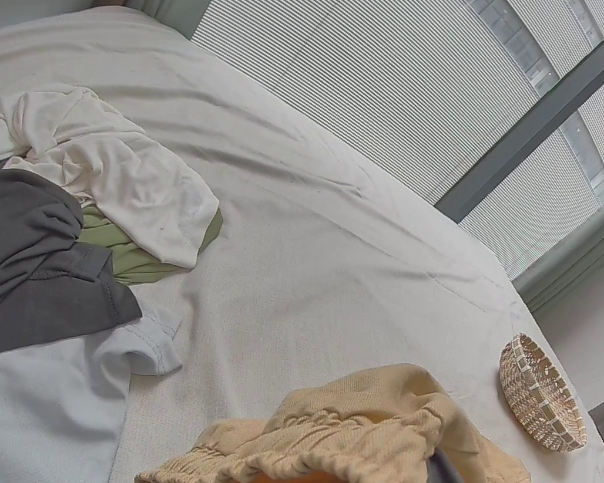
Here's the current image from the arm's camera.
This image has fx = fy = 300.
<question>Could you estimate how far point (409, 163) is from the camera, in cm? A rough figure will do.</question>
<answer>About 135 cm.</answer>
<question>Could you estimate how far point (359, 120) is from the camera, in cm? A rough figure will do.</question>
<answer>About 124 cm.</answer>
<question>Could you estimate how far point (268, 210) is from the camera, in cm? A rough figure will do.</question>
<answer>About 50 cm.</answer>
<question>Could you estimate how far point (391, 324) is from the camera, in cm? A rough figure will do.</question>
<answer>About 45 cm.</answer>
